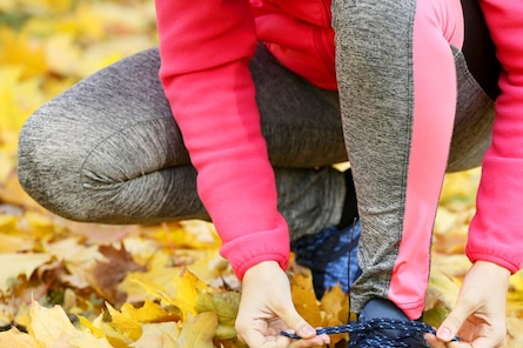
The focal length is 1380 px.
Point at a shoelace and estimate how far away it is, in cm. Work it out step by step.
Pixel: (375, 345)
Edge pixels: (283, 335), (457, 340)
Size in pixels = √((457 − 283)² + (340 − 335)²) = 174 px
True size ≈ 18.8 cm
Distance = focal length × true size / size in pixels = 1380 × 18.8 / 174 = 149.1 cm
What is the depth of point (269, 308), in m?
1.514
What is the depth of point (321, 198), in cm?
186.9
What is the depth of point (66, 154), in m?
1.632
